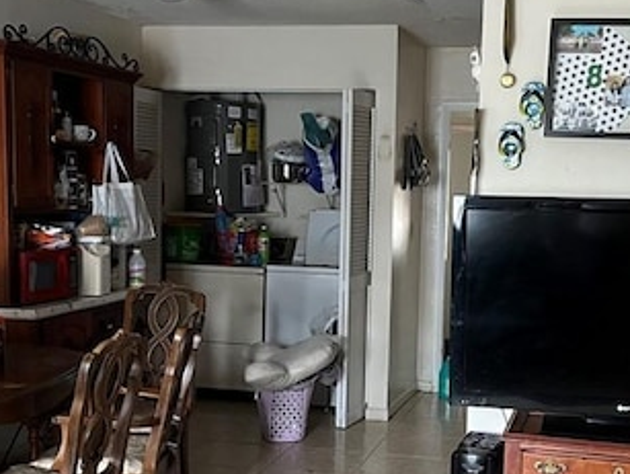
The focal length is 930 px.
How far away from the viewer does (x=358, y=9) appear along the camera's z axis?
4.90 m

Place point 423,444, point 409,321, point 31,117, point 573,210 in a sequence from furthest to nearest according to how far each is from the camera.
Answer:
point 409,321 → point 423,444 → point 31,117 → point 573,210

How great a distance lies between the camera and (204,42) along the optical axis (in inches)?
224

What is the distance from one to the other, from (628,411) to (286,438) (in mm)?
2769

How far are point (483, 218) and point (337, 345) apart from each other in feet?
8.59

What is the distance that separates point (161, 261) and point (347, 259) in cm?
146

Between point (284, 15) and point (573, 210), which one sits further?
point (284, 15)

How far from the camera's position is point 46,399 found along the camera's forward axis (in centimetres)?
313

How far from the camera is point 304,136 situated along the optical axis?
19.9ft

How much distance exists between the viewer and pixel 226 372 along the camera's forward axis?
6051mm

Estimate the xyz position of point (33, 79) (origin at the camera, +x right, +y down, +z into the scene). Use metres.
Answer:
(-1.23, -0.69, 4.22)

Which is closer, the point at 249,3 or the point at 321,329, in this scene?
the point at 249,3

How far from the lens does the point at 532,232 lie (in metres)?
2.75

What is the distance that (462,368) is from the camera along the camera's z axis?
2.81 meters

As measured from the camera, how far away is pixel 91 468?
2.85m

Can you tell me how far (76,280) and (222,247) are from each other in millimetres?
1673

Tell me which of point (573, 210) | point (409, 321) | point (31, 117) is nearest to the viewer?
point (573, 210)

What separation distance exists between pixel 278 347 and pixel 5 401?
2707 millimetres

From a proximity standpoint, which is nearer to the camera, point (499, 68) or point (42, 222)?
point (499, 68)

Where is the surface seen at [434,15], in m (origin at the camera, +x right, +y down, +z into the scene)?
(0.64, -1.18, 4.96)

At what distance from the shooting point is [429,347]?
646 cm

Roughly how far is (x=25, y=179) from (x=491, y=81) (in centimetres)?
220

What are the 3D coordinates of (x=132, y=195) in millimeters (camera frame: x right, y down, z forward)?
(-933, -209, 4859)
